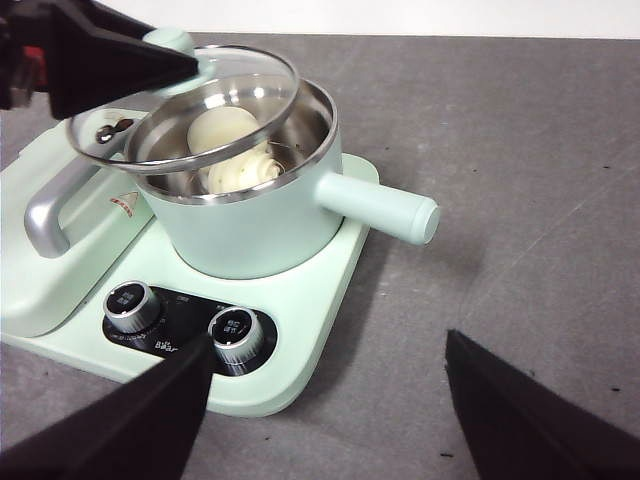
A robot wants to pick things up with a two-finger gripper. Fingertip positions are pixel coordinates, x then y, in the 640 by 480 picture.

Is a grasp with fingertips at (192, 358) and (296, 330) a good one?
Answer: Yes

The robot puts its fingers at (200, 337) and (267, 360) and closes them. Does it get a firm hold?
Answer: Yes

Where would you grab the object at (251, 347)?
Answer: [[204, 356], [275, 320]]

